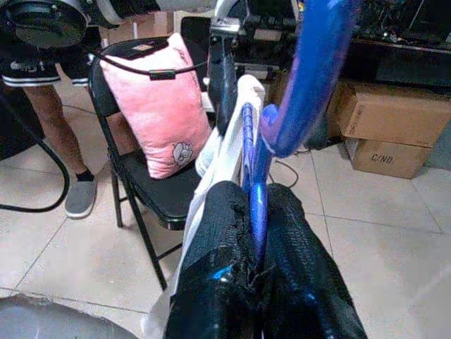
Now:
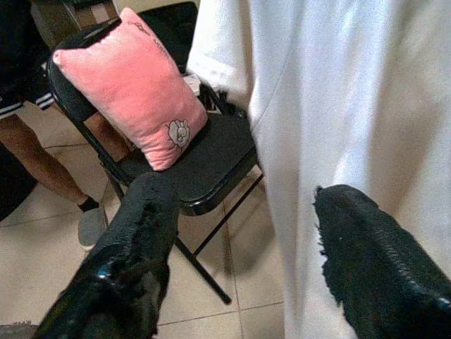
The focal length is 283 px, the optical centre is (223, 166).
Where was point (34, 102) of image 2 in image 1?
[71, 79]
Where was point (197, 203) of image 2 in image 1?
[175, 220]
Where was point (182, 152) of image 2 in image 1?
[178, 169]
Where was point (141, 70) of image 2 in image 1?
[169, 93]
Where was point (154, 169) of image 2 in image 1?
[151, 175]
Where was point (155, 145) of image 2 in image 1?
[158, 157]
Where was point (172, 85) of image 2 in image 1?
[190, 112]
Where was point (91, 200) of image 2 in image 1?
[88, 173]
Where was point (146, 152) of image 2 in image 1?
[148, 159]
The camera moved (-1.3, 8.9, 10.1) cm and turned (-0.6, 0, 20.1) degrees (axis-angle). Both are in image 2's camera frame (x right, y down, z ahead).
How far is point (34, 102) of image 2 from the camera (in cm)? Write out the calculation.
Same point in image 1: (71, 79)
Lens distortion: small
With the camera's turn undone = (71, 79) rotated by (0.6, 0, -20.1) degrees = (49, 134)
Parallax in y = 134 - 102 = 32 px
Pixels from centre = 134 - 166 = -32 px
Depth = (focal length * move down - pixels from centre * move ahead) / parallax = (283 * 8.9 - (-32) * 10.1) / 32 = (2518.7 - (-323.2)) / 32 = 2841.9 / 32 = 88.8 cm
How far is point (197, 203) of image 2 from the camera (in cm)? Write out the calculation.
Same point in image 1: (175, 220)
Lens distortion: small
With the camera's turn undone = (175, 220) rotated by (0.6, 0, -20.1) degrees = (196, 230)
Parallax in y = 230 - 203 = 27 px
Pixels from centre = 230 - 166 = 64 px
Depth = (focal length * move down - pixels from centre * move ahead) / parallax = (283 * 8.9 - 64 * 10.1) / 27 = (2518.7 - 646.4) / 27 = 1872.3 / 27 = 69.3 cm
